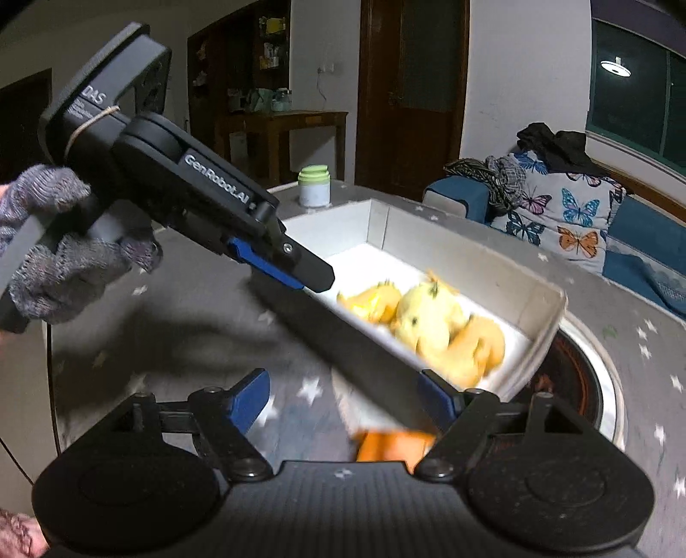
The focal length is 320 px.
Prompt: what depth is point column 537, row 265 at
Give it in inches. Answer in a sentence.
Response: Looking through the camera, point column 537, row 265 is about 17.5 in away.

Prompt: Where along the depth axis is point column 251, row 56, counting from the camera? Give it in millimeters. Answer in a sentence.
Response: Measured from the camera, point column 251, row 56 is 2764 mm away.

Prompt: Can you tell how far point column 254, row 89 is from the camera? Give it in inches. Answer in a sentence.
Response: From the lens, point column 254, row 89 is about 78.4 in away.

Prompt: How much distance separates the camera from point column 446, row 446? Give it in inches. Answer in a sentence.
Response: From where the picture was taken, point column 446, row 446 is about 2.5 in away.

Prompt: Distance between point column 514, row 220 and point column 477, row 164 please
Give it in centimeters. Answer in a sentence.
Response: Measured in 3D, the distance from point column 514, row 220 to point column 477, row 164 is 31.9 cm.

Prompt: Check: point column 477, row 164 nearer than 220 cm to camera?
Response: yes

